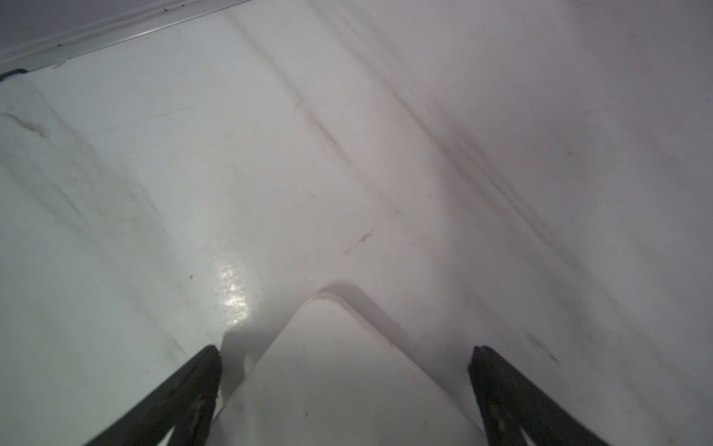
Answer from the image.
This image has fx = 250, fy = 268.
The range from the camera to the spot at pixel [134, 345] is 92 mm.
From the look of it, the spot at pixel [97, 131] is 95 mm from the camera.
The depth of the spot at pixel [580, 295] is 92 mm.
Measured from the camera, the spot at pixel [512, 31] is 97 mm away.
